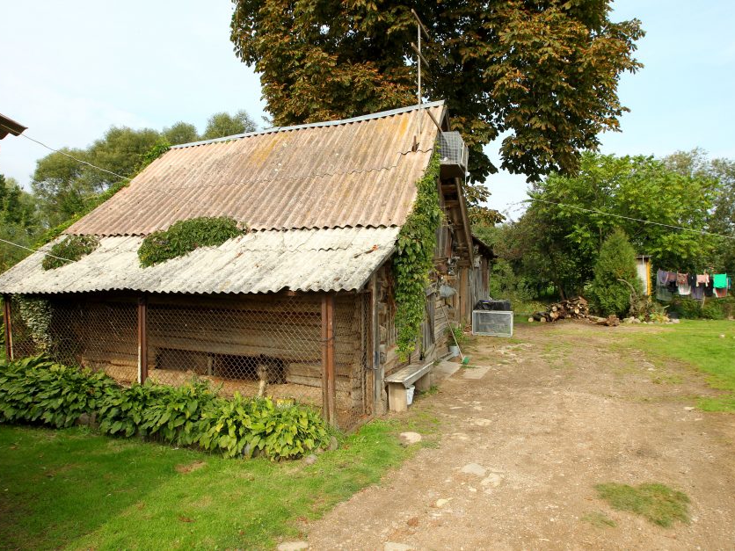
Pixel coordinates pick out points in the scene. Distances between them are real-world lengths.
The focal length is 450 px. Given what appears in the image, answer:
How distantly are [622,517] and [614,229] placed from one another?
2111cm

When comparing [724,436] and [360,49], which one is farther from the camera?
[360,49]

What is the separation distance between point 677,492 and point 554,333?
43.8ft

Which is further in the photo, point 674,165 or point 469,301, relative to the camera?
point 674,165

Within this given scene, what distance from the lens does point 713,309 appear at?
23.2 meters

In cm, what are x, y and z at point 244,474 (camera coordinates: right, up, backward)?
(-152, -247, -570)

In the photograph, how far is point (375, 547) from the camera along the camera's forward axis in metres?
4.28

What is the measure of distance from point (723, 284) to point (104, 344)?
86.6 ft

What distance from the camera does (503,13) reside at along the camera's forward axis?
13777 millimetres

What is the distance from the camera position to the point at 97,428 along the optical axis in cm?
742

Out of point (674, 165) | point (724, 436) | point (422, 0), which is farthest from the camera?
point (674, 165)

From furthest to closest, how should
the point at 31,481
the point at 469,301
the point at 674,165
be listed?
the point at 674,165 → the point at 469,301 → the point at 31,481

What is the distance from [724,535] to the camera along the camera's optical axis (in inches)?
170

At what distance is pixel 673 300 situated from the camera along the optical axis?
23.7 meters

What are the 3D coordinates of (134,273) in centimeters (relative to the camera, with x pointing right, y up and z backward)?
(-423, 3, -843)

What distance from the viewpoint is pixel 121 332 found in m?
9.81

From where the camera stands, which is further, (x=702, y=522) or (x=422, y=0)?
(x=422, y=0)

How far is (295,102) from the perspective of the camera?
15080mm

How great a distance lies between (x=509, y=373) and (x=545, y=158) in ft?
26.3

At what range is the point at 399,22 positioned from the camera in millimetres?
13800

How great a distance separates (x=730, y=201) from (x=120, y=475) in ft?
148

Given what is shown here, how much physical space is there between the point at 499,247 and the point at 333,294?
22.6 metres

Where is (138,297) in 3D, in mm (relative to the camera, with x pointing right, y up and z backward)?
(-3932, -380, -7979)
